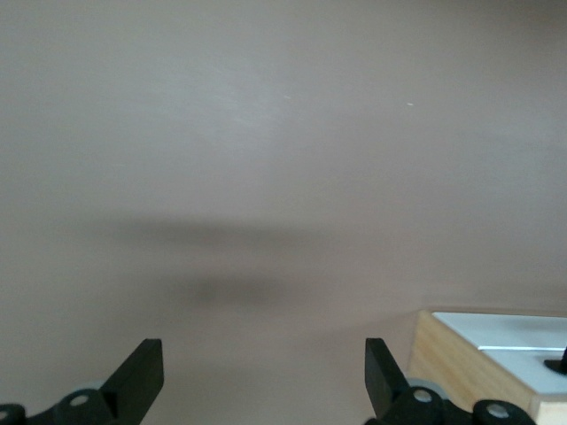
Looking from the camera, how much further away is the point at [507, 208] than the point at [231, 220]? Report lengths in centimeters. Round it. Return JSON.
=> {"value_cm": 7}
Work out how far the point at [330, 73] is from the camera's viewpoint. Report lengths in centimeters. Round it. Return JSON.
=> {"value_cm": 43}
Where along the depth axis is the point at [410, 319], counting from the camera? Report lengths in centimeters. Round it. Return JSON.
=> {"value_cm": 51}
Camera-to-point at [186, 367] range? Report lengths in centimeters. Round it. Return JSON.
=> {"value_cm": 47}
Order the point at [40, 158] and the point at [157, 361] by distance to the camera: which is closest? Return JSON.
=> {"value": "point at [157, 361]"}
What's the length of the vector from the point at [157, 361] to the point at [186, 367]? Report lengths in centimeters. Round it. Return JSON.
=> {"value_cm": 36}
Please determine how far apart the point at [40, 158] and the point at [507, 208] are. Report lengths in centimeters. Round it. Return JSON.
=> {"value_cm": 63}
